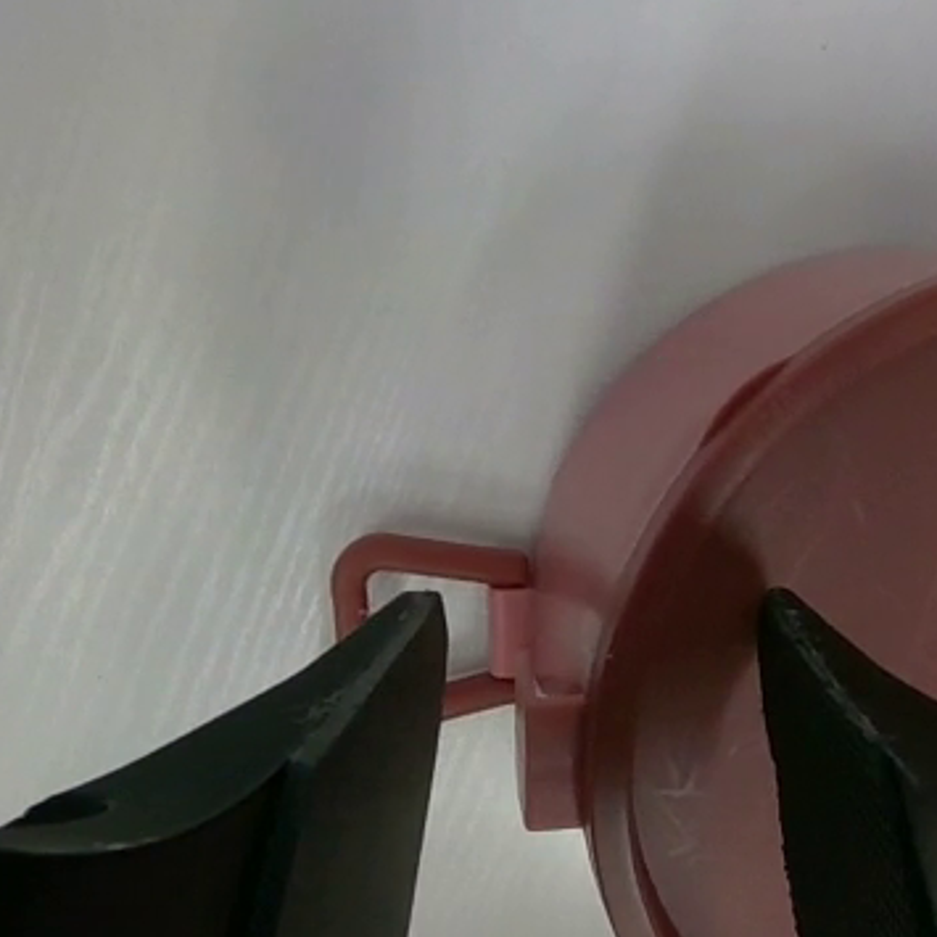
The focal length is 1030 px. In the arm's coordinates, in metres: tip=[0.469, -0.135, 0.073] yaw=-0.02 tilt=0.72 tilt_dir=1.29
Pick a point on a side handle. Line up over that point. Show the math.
Side handle: pixel (428, 558)
Where the gripper would land: (593, 617)
Gap right in the image ≈ -0.021 m
Gap up in the image ≈ -0.004 m
Image right, in the arm's axes = (cos(yaw), sin(yaw)) = (cos(-0.02), sin(-0.02)) = (1.000, -0.020)
Image up, in the arm's axes = (-sin(yaw), cos(yaw)) = (0.020, 1.000)
Move = gap right × image right + gap up × image up = -0.021 × (1.000, -0.020) + (-0.004) × (0.020, 1.000) = (-0.021, -0.004) m
New position = tip + move = (0.469, -0.135) + (-0.021, -0.004) = (0.448, -0.139) m
Length of the move = √((-0.021)² + (-0.004)²) = 0.021 m
Lined up before moving (within 0.02 m)? 0.021 ≥ 0.02, so no
